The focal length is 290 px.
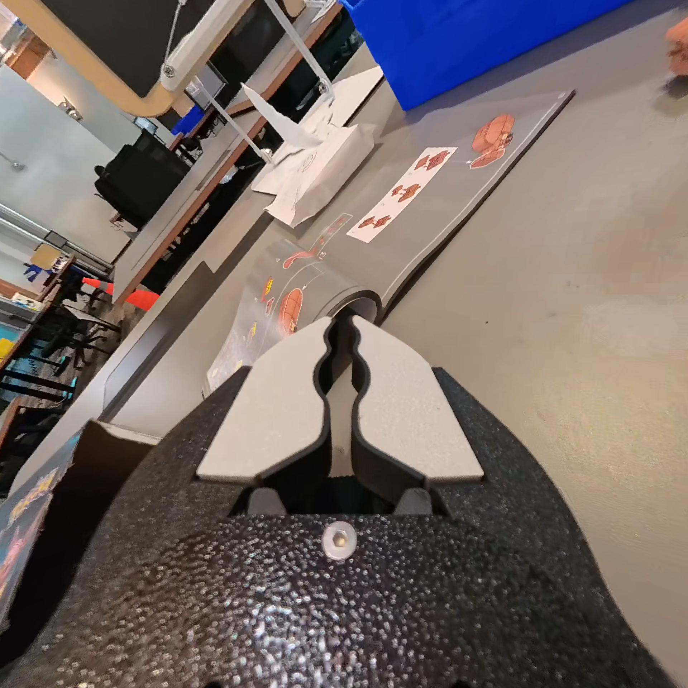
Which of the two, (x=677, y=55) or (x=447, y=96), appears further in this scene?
(x=447, y=96)

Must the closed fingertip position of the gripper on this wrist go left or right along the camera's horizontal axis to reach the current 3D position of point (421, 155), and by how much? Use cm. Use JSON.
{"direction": "right", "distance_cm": 6.8}

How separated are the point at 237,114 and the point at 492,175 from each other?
218.7 centimetres

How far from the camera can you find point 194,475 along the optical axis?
6.3 centimetres

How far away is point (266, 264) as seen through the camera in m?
0.240

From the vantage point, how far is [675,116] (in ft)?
0.469

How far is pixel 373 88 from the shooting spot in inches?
14.85

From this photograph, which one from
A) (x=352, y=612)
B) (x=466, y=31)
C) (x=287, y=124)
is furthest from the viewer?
(x=287, y=124)

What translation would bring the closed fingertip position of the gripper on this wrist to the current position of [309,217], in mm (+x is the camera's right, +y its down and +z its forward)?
(-38, -130, 179)

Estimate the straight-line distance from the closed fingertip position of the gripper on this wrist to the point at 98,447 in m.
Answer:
0.197

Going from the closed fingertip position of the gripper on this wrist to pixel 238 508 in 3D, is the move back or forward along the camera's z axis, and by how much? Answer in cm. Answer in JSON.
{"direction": "back", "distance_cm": 8.4}

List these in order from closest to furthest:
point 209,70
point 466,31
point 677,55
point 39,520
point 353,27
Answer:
point 677,55, point 39,520, point 466,31, point 353,27, point 209,70

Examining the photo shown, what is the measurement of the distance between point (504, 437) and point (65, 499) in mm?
257

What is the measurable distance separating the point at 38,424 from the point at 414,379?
298.2 cm

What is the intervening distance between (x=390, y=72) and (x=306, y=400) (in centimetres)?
34.2

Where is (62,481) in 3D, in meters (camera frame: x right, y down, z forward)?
(-0.180, 0.087, 0.184)

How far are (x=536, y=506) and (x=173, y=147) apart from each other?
164.96 inches

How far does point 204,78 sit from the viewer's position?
1756 millimetres

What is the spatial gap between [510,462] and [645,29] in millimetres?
286

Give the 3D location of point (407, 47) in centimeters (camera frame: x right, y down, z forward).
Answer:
(5.6, -26.2, 25.4)

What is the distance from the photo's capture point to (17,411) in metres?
1.888

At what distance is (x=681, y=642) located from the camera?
0.258 feet

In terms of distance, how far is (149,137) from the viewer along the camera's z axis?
2.013 metres

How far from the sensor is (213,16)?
0.345 metres

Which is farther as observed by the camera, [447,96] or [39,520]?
[447,96]

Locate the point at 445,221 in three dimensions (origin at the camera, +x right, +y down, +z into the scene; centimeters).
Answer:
(6.8, -8.2, 19.5)

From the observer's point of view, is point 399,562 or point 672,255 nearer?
point 399,562
